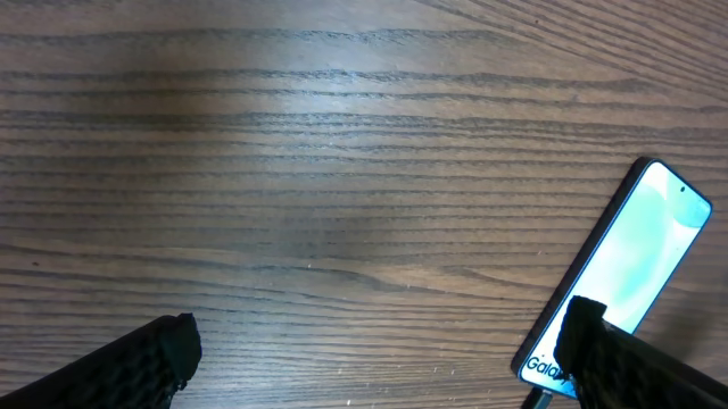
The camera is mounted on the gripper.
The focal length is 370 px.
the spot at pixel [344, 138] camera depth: 16.5 centimetres.
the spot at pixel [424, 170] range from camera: 18.1 centimetres.
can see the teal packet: No.
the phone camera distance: 23.2 centimetres.
